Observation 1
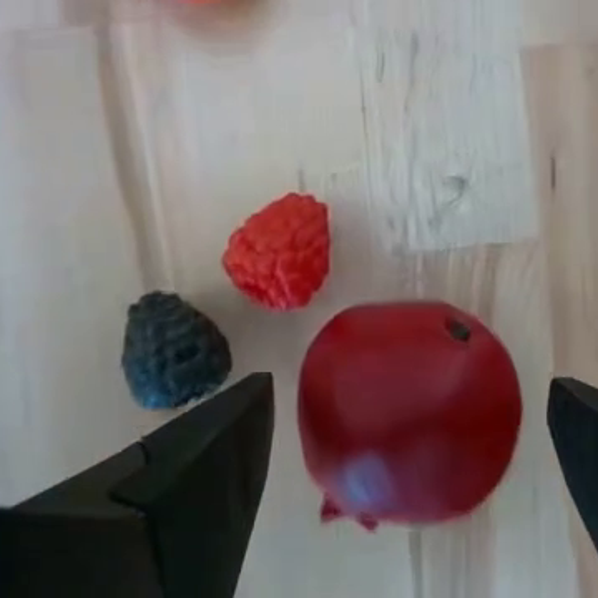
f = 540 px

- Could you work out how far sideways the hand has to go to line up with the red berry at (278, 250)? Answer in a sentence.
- The left-right offset of the red berry at (278, 250) with respect to the end effector is 2.9 cm left.
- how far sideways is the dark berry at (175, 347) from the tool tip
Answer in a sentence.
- The left-right offset of the dark berry at (175, 347) with respect to the end effector is 5.1 cm left.
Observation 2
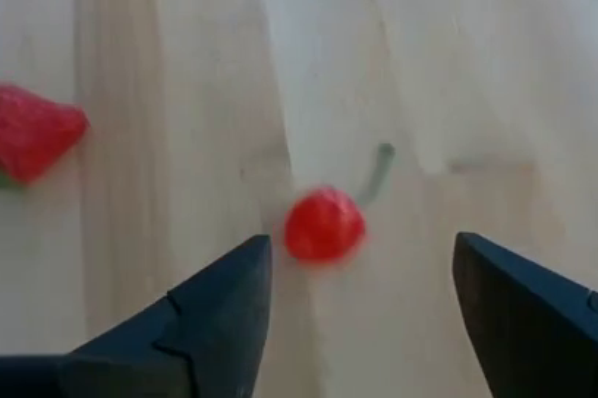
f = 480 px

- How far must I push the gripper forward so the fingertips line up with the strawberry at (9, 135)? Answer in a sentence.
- Looking down the gripper's axis, the fingertips are behind the strawberry at (9, 135) by 4.6 cm.
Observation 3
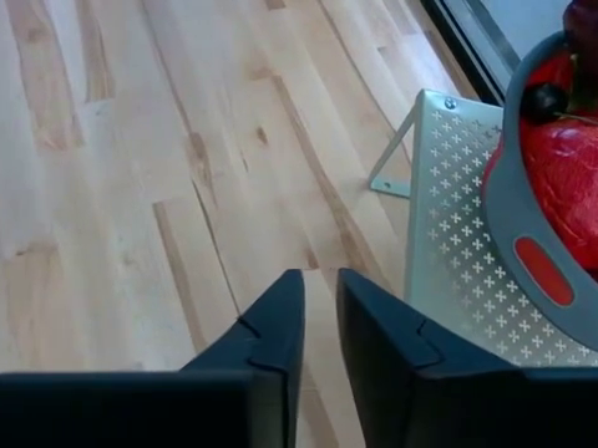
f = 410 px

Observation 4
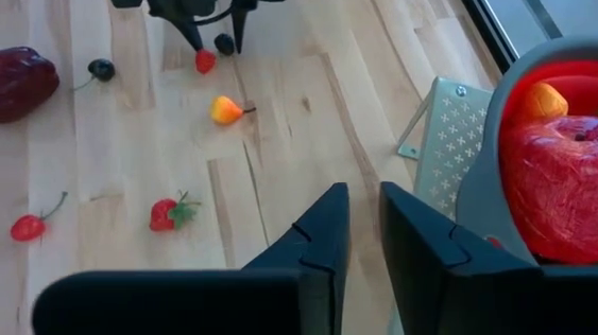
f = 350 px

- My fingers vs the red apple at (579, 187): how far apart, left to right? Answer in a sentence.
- Seen from the wrist camera, the red apple at (579, 187) is offset from the fingertips by 10.1 cm right.
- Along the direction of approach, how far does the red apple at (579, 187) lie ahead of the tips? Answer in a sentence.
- The along-axis distance from the fingertips to the red apple at (579, 187) works out to 4.6 cm.
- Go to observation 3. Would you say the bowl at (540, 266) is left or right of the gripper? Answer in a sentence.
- For alignment with the bowl at (540, 266), the direction of travel is right.
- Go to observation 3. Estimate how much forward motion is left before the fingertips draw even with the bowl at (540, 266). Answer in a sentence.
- Ignoring sideways offset, the bowl at (540, 266) is ahead of the fingertips along the gripper's axis by 6.5 cm.
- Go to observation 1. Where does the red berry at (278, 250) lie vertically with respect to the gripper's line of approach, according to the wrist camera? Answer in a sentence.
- Viewed through the wrist-mounted camera, the red berry at (278, 250) is displaced vertically from the gripper's boresight by 2.7 cm up.
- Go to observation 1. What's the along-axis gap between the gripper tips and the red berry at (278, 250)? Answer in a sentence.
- Ignoring sideways offset, the red berry at (278, 250) is ahead of the fingertips along the gripper's axis by 1.6 cm.
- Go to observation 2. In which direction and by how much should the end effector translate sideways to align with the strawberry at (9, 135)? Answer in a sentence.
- For the fingers to line up with the strawberry at (9, 135), the hand should shift 11.0 cm left.
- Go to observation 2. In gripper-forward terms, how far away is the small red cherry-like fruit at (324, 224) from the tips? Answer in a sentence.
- The gripper's remaining advance to be level with the small red cherry-like fruit at (324, 224) is 3.5 cm.
